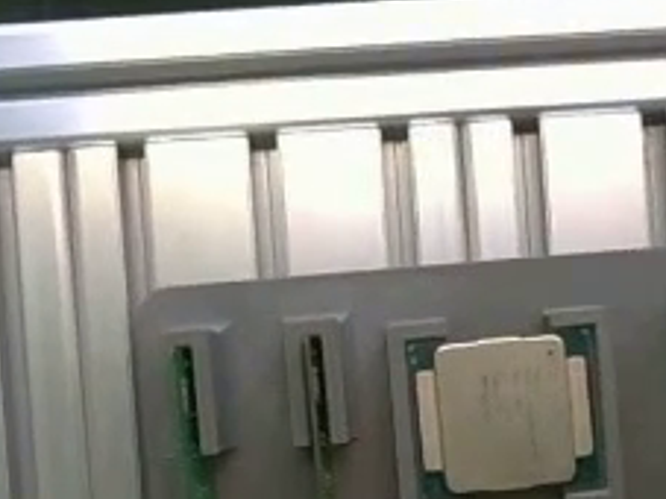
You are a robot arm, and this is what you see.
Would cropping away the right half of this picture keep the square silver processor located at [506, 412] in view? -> no
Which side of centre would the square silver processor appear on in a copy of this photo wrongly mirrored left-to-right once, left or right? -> left
